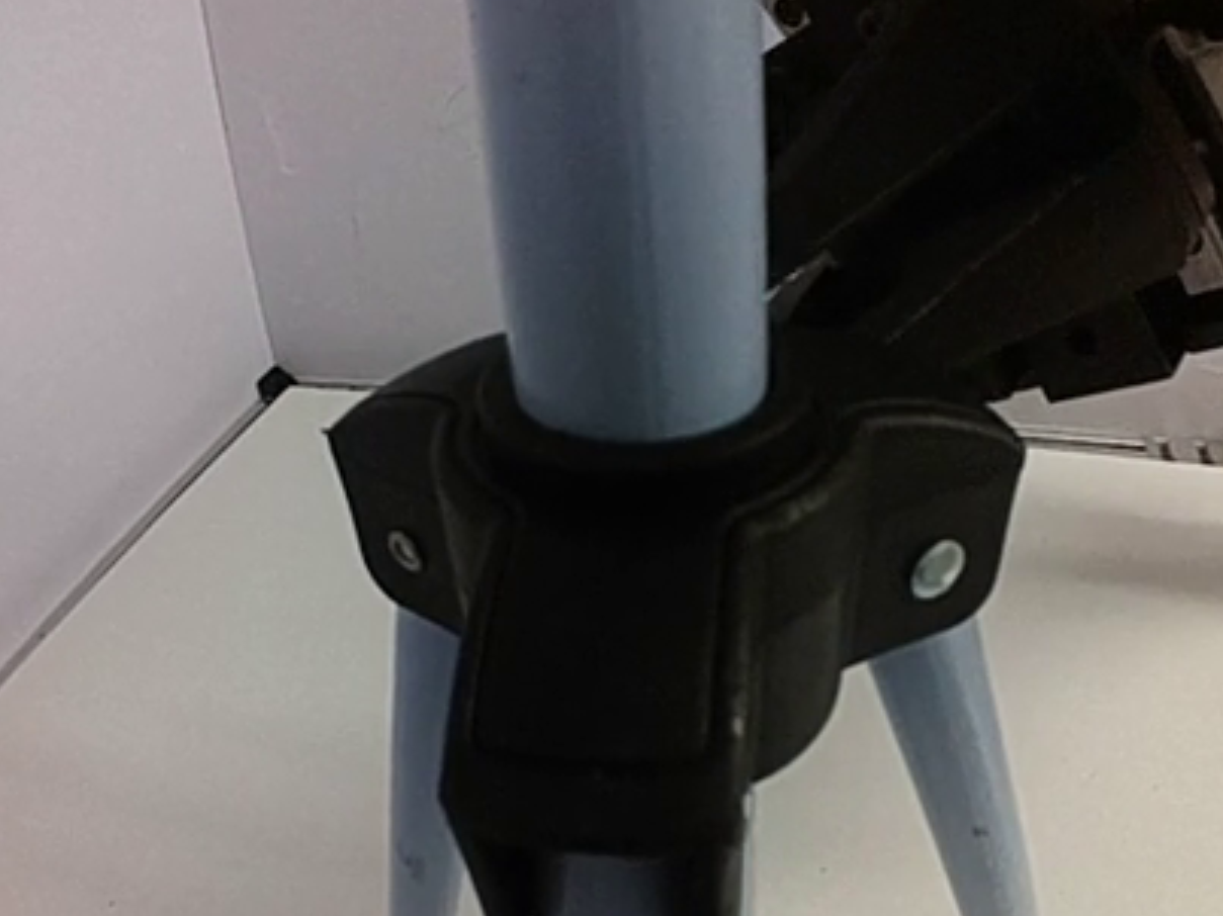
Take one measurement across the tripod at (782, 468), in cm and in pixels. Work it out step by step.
Physical span ≈ 5.7 cm
Edges: (350, 494), (1017, 454)
Span in the image = sqrt((1017 - 350)^2 + (494 - 454)^2) = 668 px
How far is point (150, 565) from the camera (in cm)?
59.3
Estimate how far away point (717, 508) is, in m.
0.066
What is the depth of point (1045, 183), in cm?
11.8
